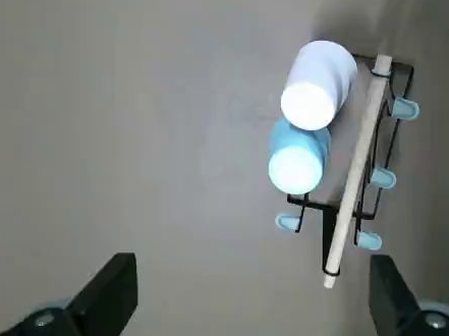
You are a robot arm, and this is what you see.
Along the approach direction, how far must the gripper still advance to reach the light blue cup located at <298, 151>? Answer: Roughly 25.2 cm.
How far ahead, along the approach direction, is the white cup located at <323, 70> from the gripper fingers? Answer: Roughly 26.6 cm.
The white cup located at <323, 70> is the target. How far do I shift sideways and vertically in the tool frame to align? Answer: 5.2 cm to the right, 8.1 cm up.
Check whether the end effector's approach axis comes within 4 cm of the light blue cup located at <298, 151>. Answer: Yes.
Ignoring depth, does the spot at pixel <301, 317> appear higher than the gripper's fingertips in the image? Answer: No.
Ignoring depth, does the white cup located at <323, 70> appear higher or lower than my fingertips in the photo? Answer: Higher.
